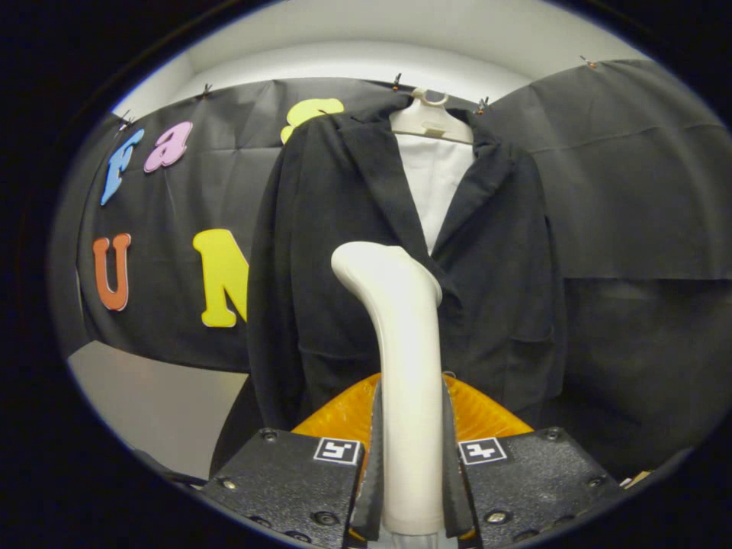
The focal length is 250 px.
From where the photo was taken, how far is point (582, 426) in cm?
33.0

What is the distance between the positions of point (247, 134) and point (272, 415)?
769 millimetres

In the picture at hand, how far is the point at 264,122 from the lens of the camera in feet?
1.80

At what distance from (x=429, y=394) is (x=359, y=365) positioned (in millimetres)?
155

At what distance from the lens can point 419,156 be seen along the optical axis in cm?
27.4

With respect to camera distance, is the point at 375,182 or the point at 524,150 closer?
the point at 375,182

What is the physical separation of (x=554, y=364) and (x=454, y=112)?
1.706 ft

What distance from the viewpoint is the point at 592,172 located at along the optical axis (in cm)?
31.8

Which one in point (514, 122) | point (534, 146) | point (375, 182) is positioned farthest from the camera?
point (514, 122)

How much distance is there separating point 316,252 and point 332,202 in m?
0.06

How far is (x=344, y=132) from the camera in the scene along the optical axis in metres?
0.25

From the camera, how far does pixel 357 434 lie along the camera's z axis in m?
0.08

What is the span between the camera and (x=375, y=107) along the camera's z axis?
25.9cm

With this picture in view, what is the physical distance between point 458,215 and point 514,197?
108mm

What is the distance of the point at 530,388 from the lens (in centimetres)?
25.8

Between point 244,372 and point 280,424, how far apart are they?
37.8 cm

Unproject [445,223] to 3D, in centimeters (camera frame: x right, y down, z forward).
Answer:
(8.8, -6.8, 26.2)

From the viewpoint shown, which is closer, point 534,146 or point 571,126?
point 571,126

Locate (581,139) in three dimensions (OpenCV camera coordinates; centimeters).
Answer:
(48.4, -39.1, 31.7)

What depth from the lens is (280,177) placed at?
0.873 ft

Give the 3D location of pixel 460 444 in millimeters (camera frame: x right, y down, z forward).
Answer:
(28, 68, 60)

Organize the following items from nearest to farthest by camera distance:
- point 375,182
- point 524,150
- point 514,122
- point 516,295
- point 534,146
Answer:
1. point 375,182
2. point 516,295
3. point 524,150
4. point 534,146
5. point 514,122

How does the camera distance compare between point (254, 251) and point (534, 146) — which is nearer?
point (254, 251)
